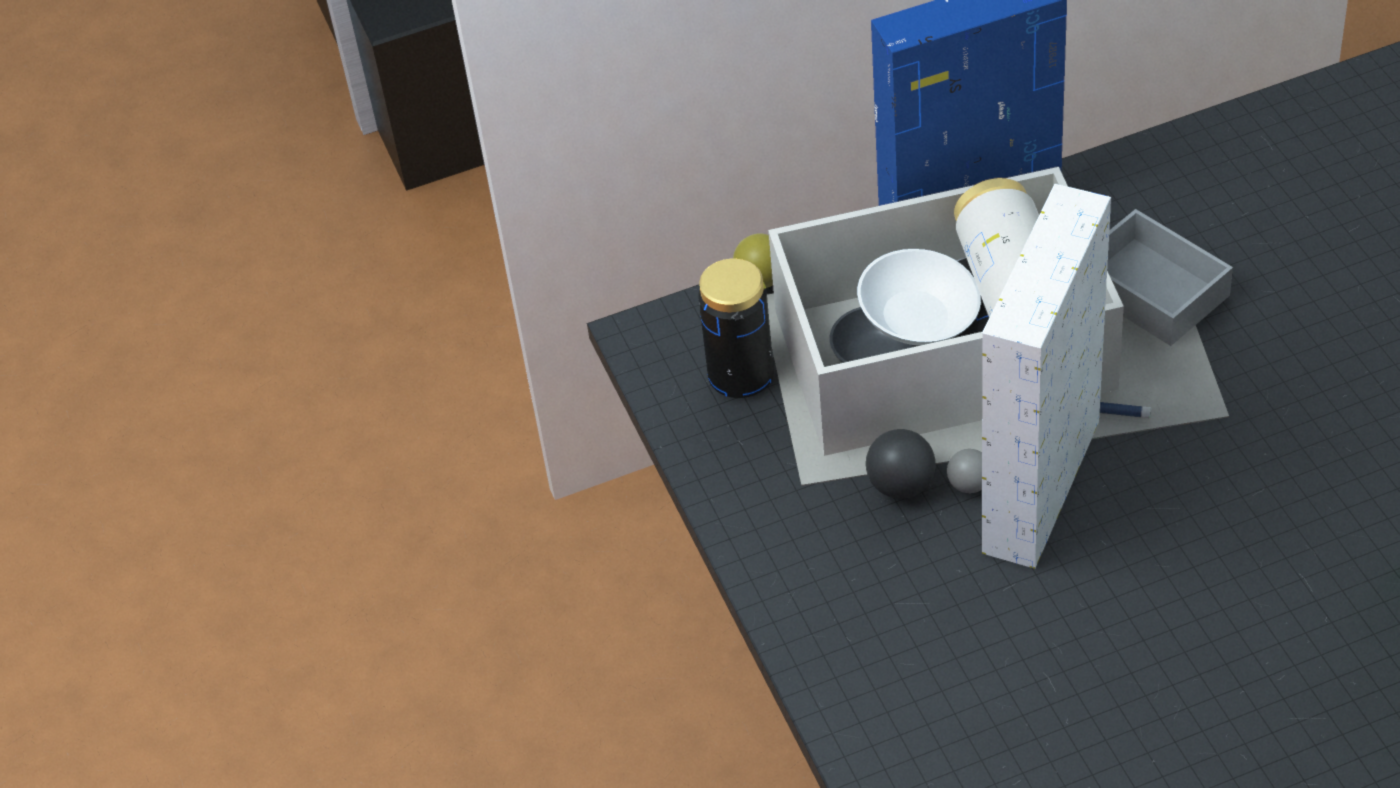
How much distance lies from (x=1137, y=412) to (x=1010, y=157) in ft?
0.992

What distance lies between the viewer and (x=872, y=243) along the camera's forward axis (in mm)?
2577

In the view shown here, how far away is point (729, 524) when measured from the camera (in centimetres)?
245.6

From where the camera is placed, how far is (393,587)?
324.3 centimetres

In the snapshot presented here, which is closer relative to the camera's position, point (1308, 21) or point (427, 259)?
point (1308, 21)

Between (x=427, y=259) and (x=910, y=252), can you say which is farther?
(x=427, y=259)

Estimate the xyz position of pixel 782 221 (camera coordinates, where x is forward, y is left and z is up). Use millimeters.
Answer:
(3112, -100, 210)

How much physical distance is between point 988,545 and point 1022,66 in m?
0.483

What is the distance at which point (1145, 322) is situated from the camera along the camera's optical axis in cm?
256.5

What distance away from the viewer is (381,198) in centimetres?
371.5

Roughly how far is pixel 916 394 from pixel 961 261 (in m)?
0.168

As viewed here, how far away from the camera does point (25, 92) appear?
3.935 metres

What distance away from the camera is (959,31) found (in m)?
2.453

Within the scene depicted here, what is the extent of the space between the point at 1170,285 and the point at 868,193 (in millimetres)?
610

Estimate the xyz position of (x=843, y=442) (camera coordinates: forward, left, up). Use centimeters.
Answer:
(249.1, -14.0, -4.7)

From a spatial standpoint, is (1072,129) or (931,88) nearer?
(931,88)

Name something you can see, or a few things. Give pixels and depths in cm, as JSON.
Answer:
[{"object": "jar", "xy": [736, 328], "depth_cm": 247.6}, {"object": "bowl", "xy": [918, 296], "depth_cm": 253.7}]

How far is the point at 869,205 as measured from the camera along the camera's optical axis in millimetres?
3151
